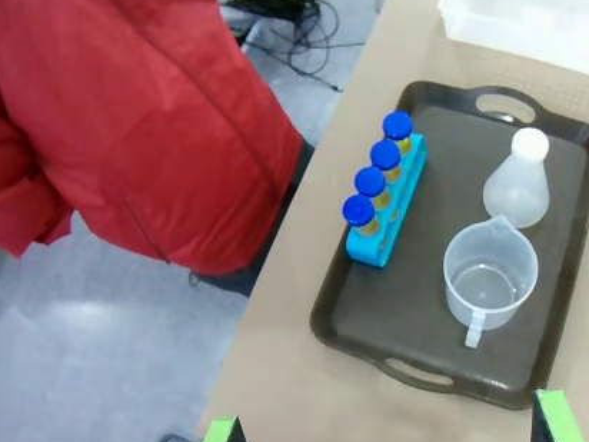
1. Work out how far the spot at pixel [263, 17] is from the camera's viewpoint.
The depth is 210.8 cm.
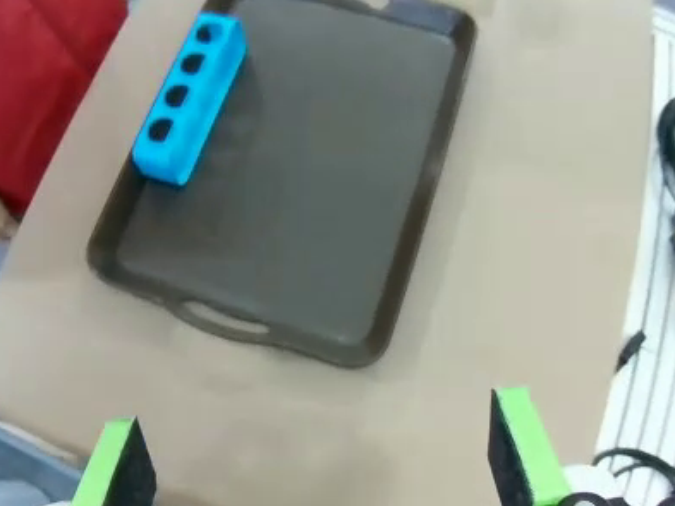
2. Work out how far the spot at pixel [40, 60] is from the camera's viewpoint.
The depth is 60.3 cm.
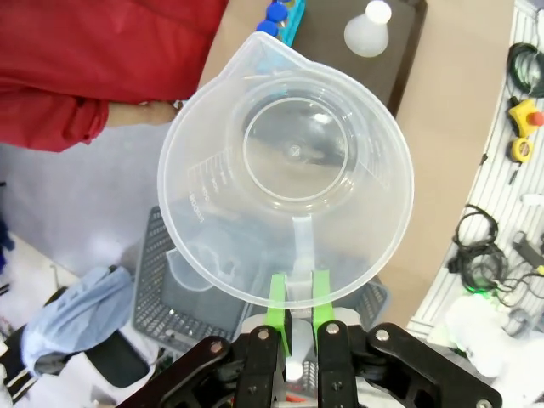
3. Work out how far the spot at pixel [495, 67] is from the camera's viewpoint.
The depth is 48.2 cm.
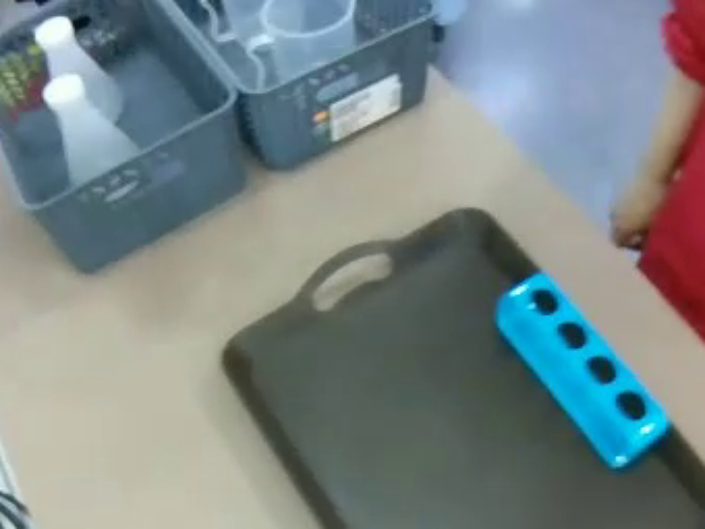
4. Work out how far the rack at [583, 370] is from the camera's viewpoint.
The depth is 57.4 cm.
